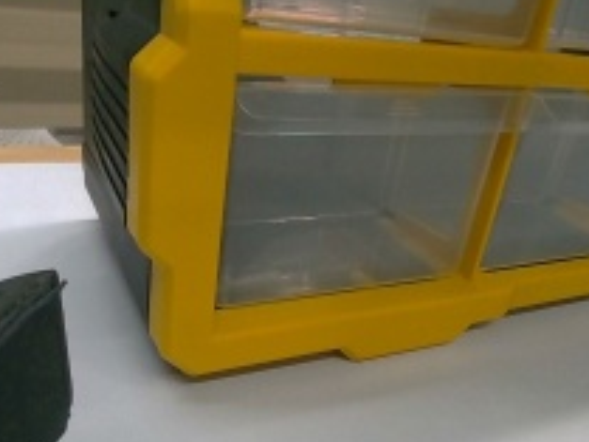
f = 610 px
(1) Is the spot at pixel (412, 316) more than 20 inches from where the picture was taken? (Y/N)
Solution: N.
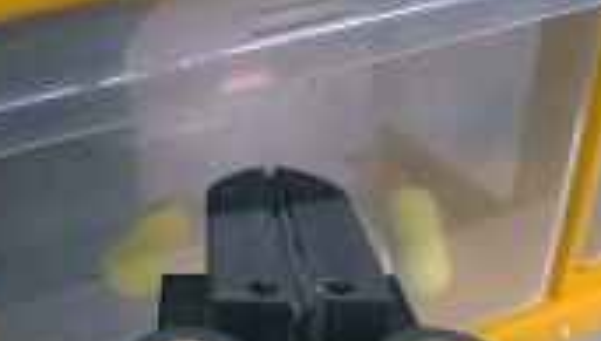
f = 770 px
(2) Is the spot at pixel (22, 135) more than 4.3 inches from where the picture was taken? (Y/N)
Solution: N.
